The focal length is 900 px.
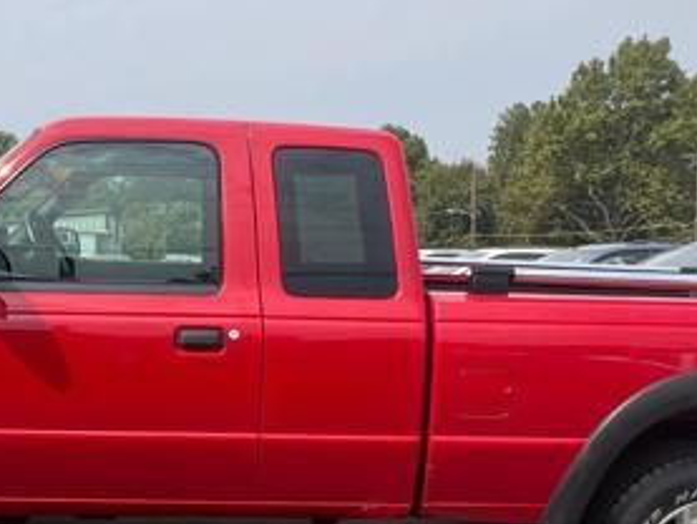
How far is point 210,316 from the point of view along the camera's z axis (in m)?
3.10

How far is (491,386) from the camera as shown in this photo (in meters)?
3.26

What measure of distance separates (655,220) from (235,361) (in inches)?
2905

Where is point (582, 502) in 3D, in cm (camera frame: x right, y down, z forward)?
(84, 88, 335)

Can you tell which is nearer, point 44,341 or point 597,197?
point 44,341

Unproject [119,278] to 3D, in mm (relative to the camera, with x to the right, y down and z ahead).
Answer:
(-816, 59, 3143)

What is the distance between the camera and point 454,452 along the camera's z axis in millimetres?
3275

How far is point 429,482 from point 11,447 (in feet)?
4.96

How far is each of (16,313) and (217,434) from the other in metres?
0.82

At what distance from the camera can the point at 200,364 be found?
308cm

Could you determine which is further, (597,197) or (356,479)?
(597,197)

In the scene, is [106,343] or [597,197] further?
[597,197]

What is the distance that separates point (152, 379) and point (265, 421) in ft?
1.40

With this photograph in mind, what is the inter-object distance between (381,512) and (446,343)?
69 cm

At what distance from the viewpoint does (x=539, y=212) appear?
77189mm

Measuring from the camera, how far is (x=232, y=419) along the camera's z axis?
123 inches

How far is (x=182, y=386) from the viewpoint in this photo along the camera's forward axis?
3074 millimetres

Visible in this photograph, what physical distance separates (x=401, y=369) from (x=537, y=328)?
507 millimetres

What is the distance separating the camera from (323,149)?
342 centimetres

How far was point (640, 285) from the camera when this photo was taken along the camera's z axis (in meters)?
3.68

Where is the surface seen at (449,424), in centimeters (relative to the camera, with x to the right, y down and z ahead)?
(35, 58, 326)
